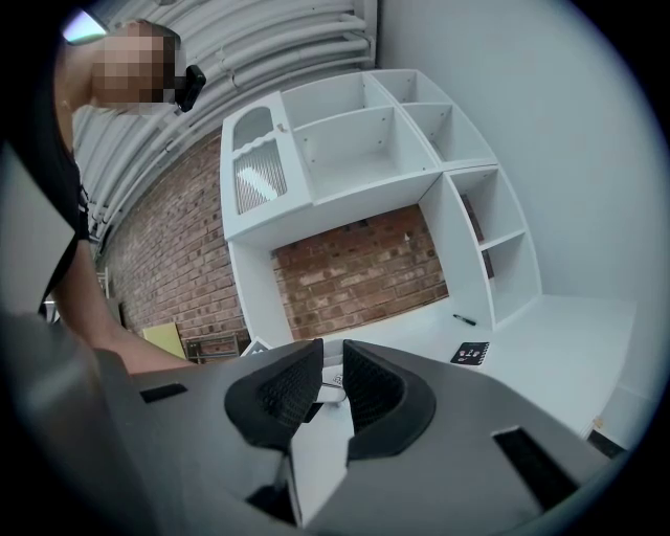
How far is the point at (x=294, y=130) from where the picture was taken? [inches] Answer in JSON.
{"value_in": 17.8}
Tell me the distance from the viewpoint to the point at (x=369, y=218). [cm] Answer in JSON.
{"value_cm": 71.9}
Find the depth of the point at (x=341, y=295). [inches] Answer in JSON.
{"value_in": 27.8}
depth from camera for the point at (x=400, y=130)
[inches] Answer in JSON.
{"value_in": 18.2}
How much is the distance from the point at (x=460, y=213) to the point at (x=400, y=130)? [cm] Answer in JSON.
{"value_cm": 38.3}
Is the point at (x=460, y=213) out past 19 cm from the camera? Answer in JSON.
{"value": true}
